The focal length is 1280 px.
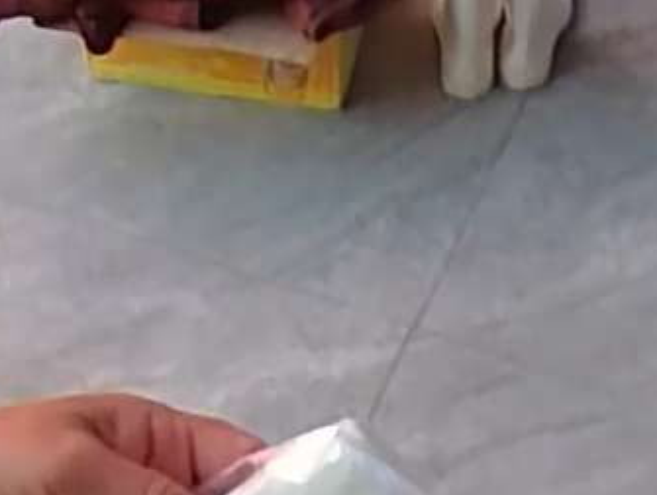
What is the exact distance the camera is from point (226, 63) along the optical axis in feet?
5.90

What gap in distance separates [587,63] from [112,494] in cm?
172.6

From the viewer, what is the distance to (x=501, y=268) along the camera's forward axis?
5.497 ft

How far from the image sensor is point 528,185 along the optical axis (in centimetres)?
172.9

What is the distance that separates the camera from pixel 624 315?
64.01 inches

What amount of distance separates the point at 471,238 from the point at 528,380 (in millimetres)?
219

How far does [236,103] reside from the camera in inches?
74.97

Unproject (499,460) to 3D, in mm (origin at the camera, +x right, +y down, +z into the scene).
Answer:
(205, 256, 1524)

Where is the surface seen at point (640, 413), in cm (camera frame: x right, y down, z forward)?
(38.1, 20.3, 154.5)

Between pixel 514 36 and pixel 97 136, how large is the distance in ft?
2.08

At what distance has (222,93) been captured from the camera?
6.221 ft

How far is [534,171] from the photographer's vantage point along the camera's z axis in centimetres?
174.0

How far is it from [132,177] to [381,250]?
36.8 cm

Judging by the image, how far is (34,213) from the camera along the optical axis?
170.3cm

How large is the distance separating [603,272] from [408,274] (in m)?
0.25

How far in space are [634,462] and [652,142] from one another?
1.774 ft

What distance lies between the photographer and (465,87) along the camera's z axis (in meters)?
1.93

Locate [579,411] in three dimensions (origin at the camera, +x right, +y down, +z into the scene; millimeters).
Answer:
(308, 201, 1551)
